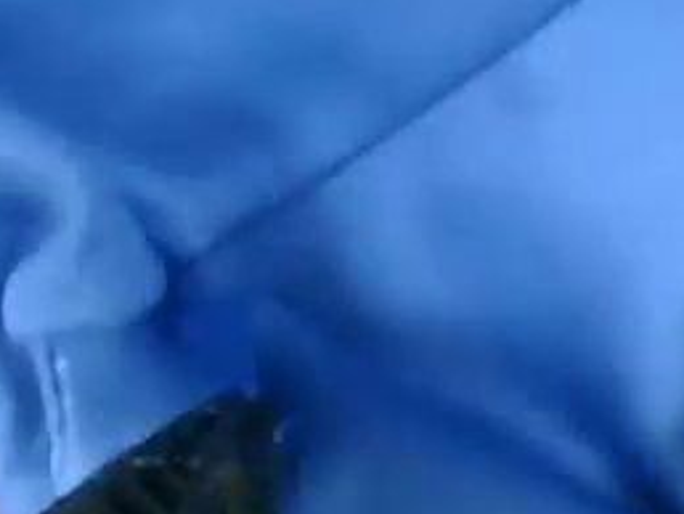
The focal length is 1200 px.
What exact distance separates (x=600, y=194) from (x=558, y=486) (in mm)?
36

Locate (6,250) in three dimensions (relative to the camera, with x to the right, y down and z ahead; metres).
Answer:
(-0.039, -0.001, 0.141)

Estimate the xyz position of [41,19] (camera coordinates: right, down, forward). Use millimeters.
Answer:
(-33, -26, 131)

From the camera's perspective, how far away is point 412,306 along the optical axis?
139mm

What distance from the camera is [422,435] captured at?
142 mm

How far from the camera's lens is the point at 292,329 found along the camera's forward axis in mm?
141

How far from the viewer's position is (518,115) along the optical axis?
0.130 meters

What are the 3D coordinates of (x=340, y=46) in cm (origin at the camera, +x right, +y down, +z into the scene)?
(0.0, -2.3, 12.9)

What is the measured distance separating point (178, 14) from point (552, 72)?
40 millimetres

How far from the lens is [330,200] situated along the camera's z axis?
0.449 ft

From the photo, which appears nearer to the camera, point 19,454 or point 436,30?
point 436,30

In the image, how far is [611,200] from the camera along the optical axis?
5.17 inches

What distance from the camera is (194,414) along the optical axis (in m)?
0.124

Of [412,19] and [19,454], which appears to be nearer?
[412,19]

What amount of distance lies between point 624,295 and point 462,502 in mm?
31

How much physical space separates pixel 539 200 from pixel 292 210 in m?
0.028

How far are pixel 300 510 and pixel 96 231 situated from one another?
4.1 centimetres

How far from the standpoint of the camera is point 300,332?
0.464 ft

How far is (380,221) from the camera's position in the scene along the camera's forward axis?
0.136m
